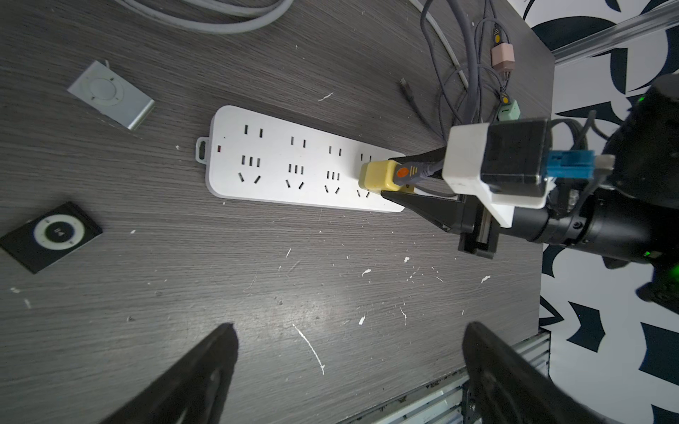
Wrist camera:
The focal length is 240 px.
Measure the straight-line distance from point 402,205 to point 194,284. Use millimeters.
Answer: 202
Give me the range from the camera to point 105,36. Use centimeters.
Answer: 17.6
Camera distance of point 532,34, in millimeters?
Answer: 578
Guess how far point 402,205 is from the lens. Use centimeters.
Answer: 22.8
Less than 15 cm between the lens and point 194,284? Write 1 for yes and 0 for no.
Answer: 0
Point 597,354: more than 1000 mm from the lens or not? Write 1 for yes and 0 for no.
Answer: 0
